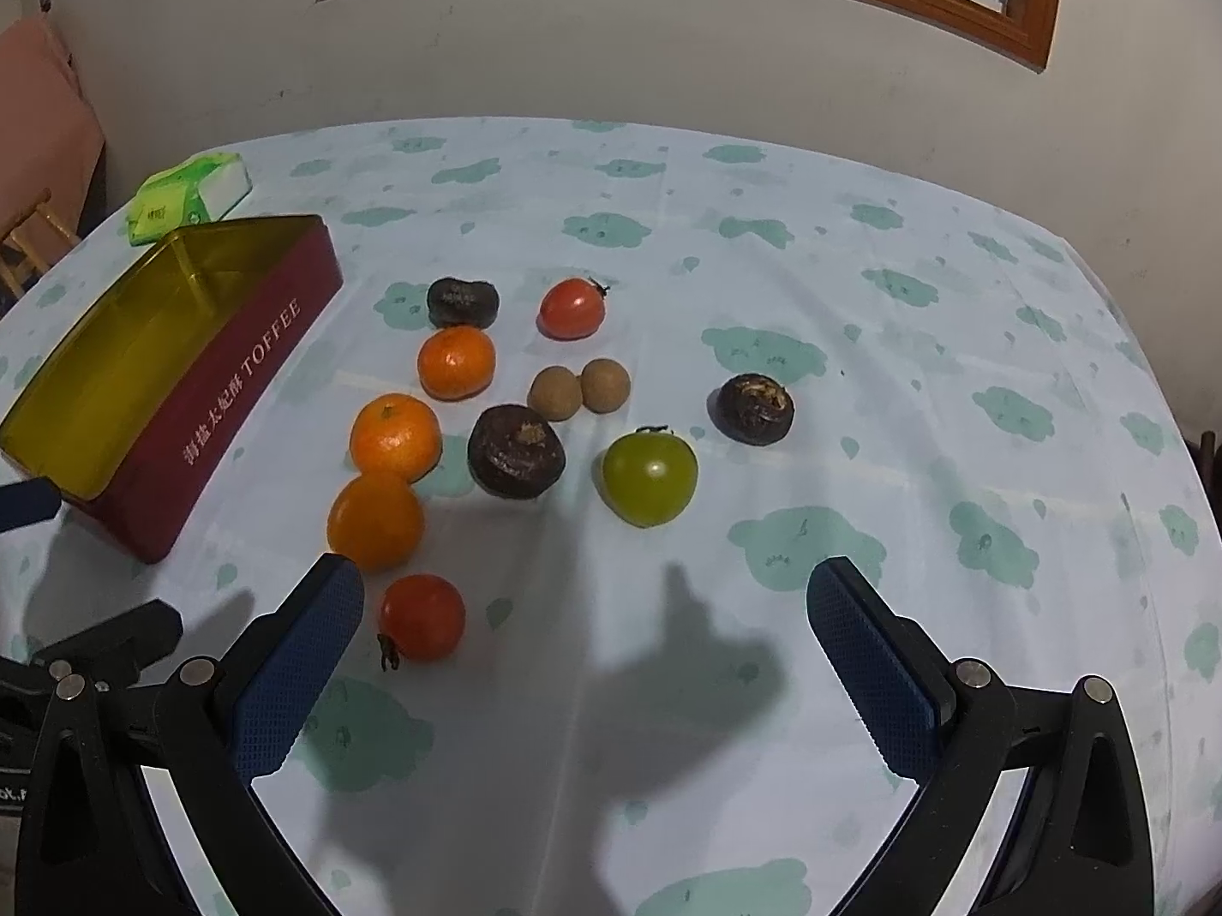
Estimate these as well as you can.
Suppose a depth sensor's output is colored so far things are bright and near things are dark. Which of the green tomato @ (x=649, y=468) or the green tissue pack shows up darker?
Answer: the green tomato
If this photo were flipped horizontally, left to right, would the green tomato @ (x=649, y=468) be on the left or right side of the green tissue pack?
Answer: left
Suppose a half-photo thumbnail must include the green tissue pack. Which half, right or left, should it show?
Answer: left
Would it be incorrect to say the green tissue pack sits farther from the lens than the green tomato @ (x=649, y=468)?
Answer: no
